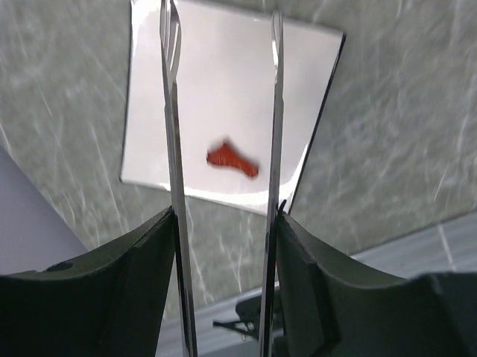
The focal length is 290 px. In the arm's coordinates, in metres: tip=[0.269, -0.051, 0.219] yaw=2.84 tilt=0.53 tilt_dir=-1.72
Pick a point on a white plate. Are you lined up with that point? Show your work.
White plate: at (226, 76)
Going straight down, the gripper lands at: (249, 134)
Gap right in the picture ≈ -0.026 m
Gap up in the picture ≈ 0.064 m
Picture right, in the arm's axes = (cos(yaw), sin(yaw)) = (cos(2.84), sin(2.84)) = (-0.955, 0.297)
Picture up, in the arm's axes = (-sin(yaw), cos(yaw)) = (-0.297, -0.955)
Move = gap right × picture right + gap up × picture up = -0.026 × (-0.955, 0.297) + 0.064 × (-0.297, -0.955) = (0.006, -0.069) m
New position = tip + move = (0.269, -0.051) + (0.006, -0.069) = (0.275, -0.120) m
Length of the move = √(0.006² + (-0.069)²) = 0.069 m
Lined up (within 0.02 m)? 0.069 ≥ 0.02, so no
